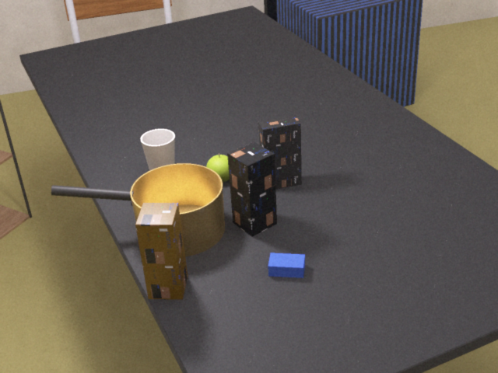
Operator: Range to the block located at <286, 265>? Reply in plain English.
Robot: I'd say 4.8 feet.
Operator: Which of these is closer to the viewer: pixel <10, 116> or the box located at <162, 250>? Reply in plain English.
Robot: That would be the box located at <162, 250>.
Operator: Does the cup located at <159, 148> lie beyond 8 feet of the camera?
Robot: No
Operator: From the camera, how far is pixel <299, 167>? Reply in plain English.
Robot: Pixel <299, 167> sits about 5.6 feet away.
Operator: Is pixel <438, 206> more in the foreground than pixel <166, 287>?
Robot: No
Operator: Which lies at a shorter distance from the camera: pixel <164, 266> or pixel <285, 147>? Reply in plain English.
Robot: Going with pixel <164, 266>.
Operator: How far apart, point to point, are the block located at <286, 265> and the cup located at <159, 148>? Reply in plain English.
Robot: Close to 1.5 feet.
